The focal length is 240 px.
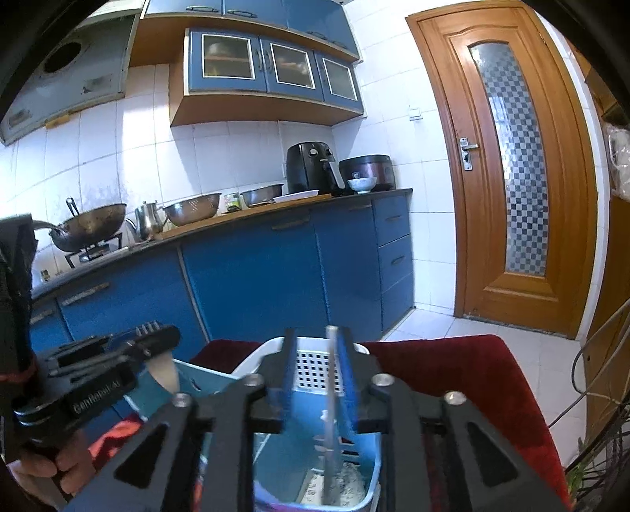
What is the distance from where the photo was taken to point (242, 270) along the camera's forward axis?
27.16 inches

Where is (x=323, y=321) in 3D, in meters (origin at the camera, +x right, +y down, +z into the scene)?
(0.031, 0.189, 0.955)

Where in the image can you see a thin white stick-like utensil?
(330, 414)

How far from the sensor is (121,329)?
0.458 meters

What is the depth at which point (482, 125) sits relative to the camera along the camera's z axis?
843 mm

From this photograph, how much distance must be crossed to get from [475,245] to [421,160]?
57.3 centimetres

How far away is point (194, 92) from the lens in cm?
64.2

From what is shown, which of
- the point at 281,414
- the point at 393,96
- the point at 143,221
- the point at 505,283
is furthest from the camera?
the point at 393,96

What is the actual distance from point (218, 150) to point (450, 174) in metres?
1.235

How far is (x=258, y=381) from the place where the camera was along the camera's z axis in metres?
0.078

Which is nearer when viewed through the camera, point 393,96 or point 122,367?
point 122,367

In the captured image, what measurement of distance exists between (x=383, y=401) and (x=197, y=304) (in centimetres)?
64.0

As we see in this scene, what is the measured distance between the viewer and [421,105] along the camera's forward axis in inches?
41.02

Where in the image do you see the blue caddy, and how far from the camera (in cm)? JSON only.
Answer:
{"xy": [354, 465], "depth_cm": 14.8}

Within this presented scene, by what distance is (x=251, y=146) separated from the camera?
1.158 m

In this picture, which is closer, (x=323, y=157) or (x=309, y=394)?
(x=309, y=394)

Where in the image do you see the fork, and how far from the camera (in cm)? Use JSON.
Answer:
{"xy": [163, 372], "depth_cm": 16.3}

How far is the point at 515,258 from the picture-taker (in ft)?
3.178

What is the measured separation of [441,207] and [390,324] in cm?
74.4

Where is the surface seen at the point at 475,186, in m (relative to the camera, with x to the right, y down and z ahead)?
(0.839, -0.457, 1.011)
